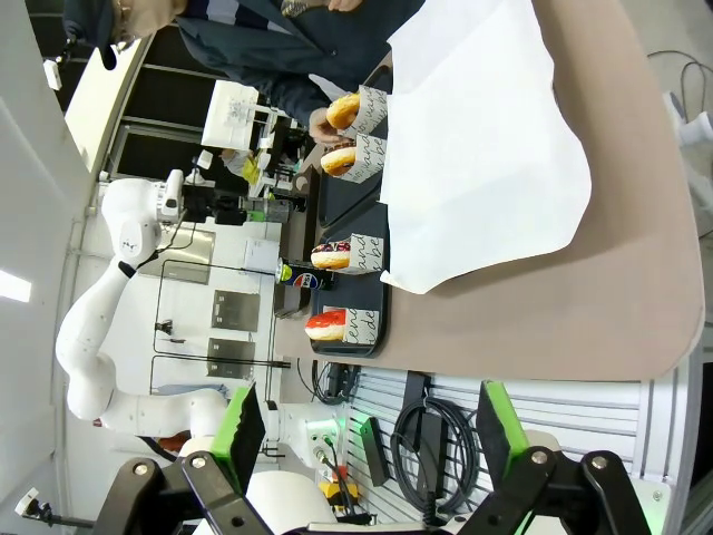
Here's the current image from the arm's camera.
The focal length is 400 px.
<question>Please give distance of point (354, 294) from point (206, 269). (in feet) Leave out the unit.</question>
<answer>9.9</answer>
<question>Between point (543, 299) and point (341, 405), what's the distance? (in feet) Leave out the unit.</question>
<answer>2.6</answer>
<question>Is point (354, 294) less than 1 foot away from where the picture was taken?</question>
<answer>no</answer>
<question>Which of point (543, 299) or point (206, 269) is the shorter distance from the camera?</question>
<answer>point (543, 299)</answer>
